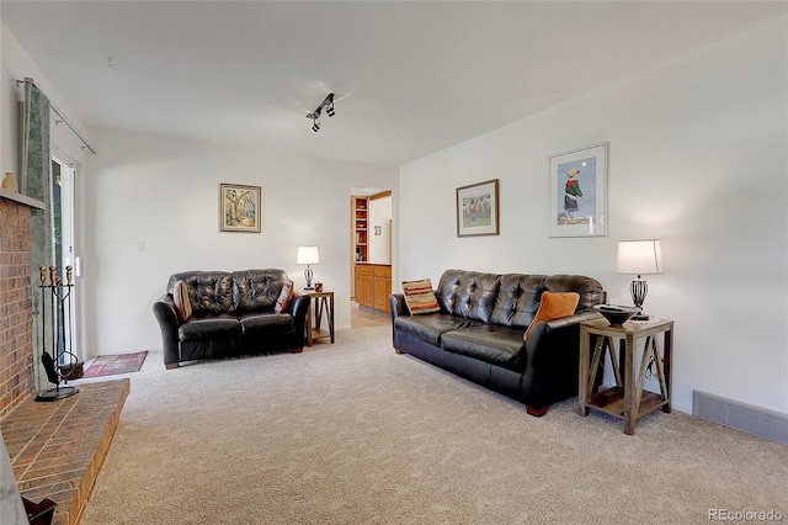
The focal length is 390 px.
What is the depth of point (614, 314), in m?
2.590
